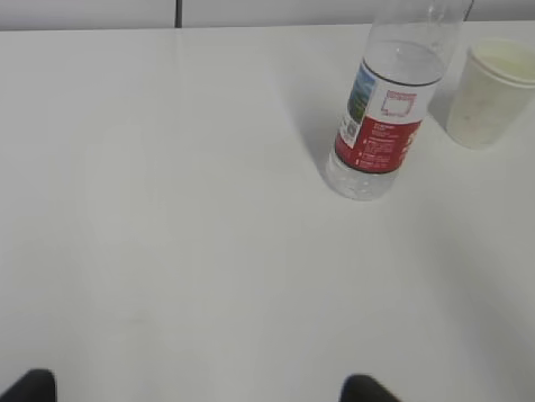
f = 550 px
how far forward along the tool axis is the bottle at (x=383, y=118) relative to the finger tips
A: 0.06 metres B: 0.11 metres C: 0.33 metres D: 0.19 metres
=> C
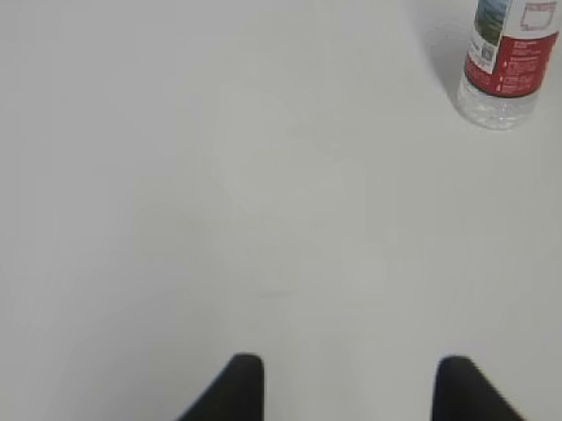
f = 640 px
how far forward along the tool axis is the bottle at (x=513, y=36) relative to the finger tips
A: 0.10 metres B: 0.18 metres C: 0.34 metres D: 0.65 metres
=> C
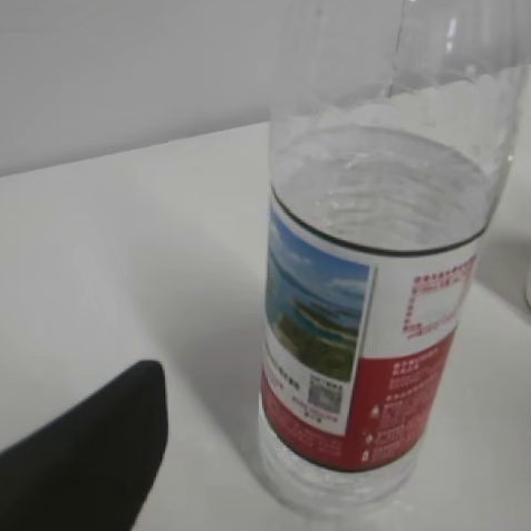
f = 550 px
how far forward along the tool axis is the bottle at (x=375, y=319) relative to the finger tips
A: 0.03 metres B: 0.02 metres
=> B
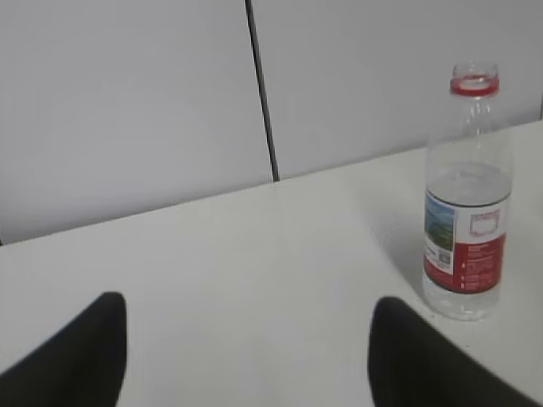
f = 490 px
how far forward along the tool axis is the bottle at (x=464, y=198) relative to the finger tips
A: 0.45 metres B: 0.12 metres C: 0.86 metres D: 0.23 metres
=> D
